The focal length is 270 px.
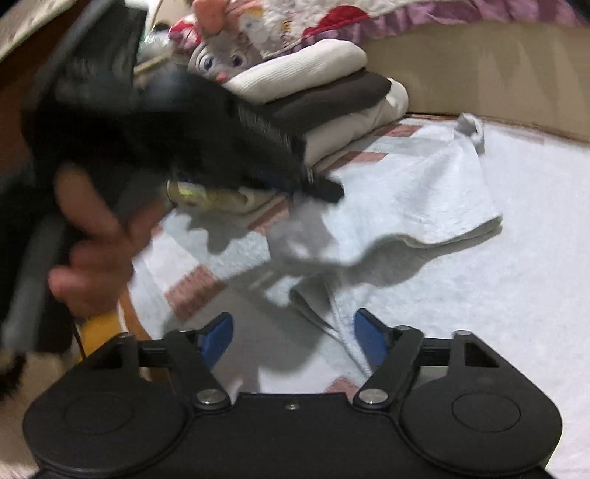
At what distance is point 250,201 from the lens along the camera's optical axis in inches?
12.64

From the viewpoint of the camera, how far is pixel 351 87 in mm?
343

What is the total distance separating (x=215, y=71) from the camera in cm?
54.8

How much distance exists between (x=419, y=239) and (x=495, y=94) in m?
0.362

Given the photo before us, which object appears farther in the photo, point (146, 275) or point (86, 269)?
point (146, 275)

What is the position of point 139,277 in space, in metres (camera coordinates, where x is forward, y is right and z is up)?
(0.323, -0.201, -0.030)

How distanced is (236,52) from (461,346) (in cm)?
75.0

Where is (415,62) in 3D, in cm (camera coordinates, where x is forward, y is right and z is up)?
(36.3, 22.2, 34.3)

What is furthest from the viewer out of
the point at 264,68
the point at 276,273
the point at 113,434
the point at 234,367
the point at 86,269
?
the point at 264,68

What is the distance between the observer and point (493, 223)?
17.0 cm

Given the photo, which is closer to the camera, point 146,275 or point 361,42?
point 146,275

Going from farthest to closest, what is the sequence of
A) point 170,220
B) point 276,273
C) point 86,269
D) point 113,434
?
point 170,220, point 276,273, point 86,269, point 113,434

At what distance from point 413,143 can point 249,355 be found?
35.3 cm

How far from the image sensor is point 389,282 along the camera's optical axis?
0.178m

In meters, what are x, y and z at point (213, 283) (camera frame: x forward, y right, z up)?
(0.255, -0.074, -0.028)

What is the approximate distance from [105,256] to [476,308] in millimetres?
205

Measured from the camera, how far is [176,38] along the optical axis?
58.7 cm

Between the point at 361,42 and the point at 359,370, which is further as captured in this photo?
the point at 361,42

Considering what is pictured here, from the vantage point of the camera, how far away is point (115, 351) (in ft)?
0.236

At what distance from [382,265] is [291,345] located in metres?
0.083

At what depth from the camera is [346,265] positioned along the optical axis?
18.0 cm

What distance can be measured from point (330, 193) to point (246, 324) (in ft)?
0.377

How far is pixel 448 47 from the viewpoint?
0.293 metres
